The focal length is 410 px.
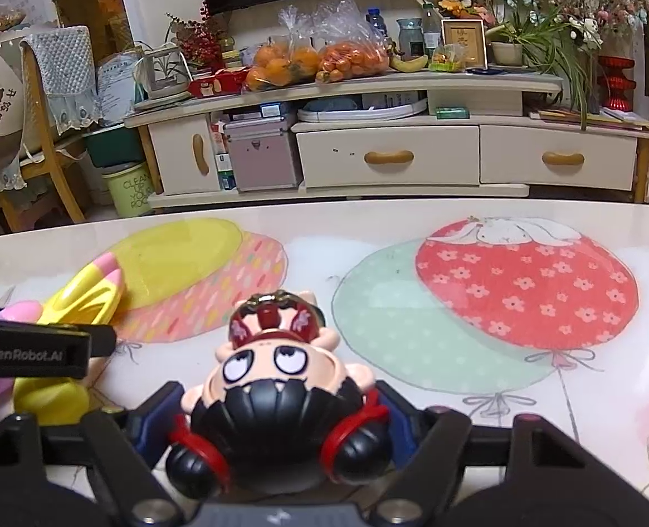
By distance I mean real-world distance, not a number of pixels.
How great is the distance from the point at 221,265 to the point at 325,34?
1.04 meters

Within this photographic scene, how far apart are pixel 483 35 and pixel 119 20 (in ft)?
4.37

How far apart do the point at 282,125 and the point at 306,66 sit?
184mm

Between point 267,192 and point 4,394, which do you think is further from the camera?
point 267,192

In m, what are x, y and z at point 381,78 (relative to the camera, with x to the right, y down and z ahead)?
(0.163, -0.502, 1.048)

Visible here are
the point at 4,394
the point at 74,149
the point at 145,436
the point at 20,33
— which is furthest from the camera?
the point at 74,149

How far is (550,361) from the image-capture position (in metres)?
0.16

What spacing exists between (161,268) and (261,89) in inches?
38.06

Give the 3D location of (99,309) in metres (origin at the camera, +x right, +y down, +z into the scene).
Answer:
(-0.122, 0.024, 0.202)

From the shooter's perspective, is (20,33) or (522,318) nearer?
(522,318)

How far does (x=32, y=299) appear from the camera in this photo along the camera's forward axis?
0.886 feet

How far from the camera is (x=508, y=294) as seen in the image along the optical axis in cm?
20.7

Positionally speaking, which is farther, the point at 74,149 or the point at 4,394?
the point at 74,149

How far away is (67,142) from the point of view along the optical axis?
1312mm

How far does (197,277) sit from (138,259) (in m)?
0.07

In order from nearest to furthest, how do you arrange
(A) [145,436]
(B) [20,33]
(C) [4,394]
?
(A) [145,436]
(C) [4,394]
(B) [20,33]

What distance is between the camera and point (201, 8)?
1250 millimetres

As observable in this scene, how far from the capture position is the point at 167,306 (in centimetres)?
23.6

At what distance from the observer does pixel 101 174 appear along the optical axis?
5.066 feet

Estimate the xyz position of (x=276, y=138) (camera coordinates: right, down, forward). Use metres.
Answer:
(-0.133, -0.357, 1.148)

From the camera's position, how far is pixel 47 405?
142 millimetres

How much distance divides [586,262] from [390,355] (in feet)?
0.48

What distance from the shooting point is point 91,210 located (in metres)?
1.61
